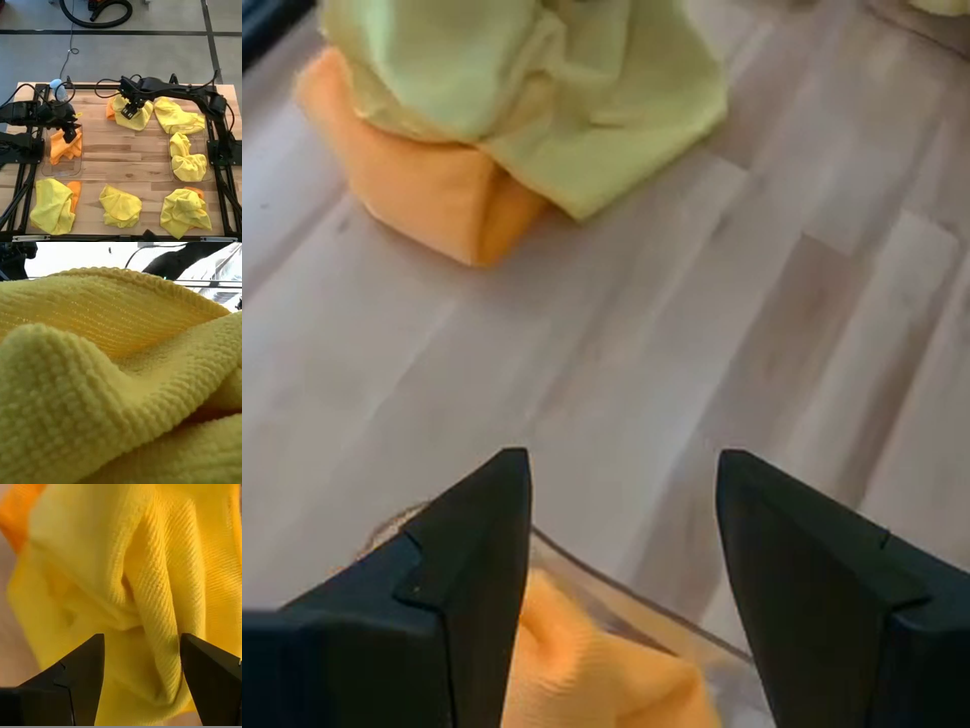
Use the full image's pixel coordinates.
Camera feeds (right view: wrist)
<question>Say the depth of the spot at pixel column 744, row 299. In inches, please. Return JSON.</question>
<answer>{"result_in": 14.0}</answer>
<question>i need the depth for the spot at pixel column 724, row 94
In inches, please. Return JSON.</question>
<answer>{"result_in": 15.4}</answer>
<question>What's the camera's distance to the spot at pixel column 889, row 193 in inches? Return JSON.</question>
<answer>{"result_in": 15.5}</answer>
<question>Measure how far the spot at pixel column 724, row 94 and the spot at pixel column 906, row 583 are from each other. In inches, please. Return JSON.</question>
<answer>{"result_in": 14.8}</answer>
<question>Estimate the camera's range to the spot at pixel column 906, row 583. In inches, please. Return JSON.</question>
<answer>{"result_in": 2.5}</answer>
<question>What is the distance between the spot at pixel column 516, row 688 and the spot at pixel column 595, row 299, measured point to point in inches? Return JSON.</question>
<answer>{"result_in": 7.7}</answer>
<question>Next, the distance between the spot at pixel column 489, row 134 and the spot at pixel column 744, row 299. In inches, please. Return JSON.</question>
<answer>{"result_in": 6.2}</answer>
